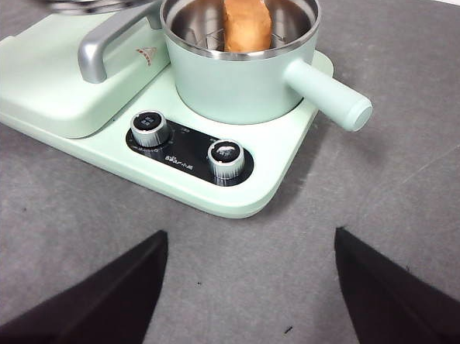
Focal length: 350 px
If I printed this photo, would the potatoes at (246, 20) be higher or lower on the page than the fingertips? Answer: higher
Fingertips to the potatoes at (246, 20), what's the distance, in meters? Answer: 0.274
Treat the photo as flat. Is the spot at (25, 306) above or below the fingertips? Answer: below
